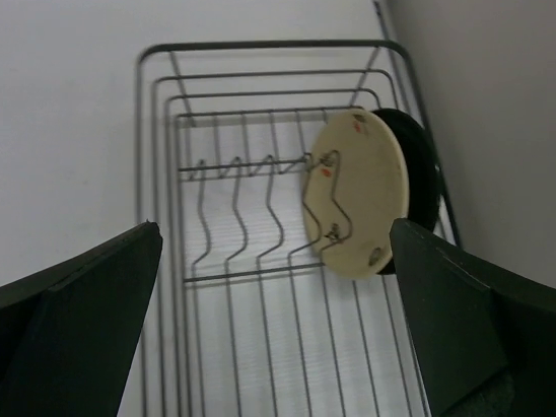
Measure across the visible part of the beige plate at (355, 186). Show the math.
Real span ~ 14.7 cm
Opposite edges: (355, 110), (355, 278)
Span in the image = 278 - 110 = 168 px
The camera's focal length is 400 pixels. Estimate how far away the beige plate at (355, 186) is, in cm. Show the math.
Distance = focal length * real span / span in the image = 400 * 14.7 / 168 = 35.0 cm
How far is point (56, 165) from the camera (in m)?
0.41
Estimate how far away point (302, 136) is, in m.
0.46
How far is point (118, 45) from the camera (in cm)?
46.0
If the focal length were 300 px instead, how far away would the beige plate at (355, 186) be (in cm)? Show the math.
Distance = focal length * real span / span in the image = 300 * 14.7 / 168 = 26.2 cm
